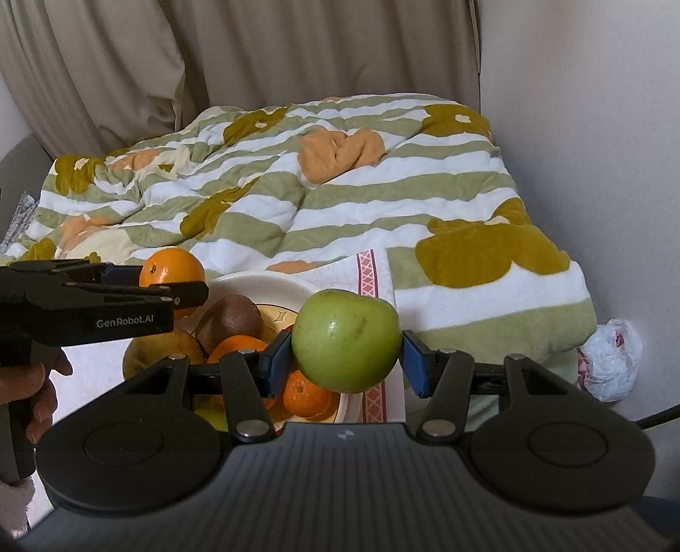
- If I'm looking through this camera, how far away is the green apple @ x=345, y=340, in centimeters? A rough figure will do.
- It's roughly 12 cm from the lens.
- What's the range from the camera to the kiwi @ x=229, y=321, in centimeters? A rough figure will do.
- Estimated at 23 cm.
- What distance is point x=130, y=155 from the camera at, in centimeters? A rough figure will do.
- Estimated at 94 cm.
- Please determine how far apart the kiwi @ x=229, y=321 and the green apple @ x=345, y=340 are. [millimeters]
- Straight line: 149 mm.
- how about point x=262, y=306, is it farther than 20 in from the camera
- no
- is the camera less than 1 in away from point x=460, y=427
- no
